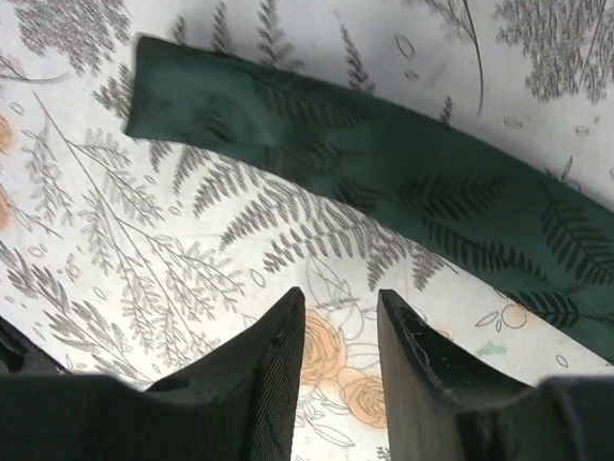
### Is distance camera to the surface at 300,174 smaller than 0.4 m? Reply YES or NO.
YES

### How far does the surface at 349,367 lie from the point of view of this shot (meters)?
0.200 m

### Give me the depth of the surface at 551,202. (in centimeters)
14.4 cm

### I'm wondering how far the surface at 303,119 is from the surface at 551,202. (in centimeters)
8.4 cm

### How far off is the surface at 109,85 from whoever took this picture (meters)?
0.197 m

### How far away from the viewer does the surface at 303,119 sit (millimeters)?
150 mm

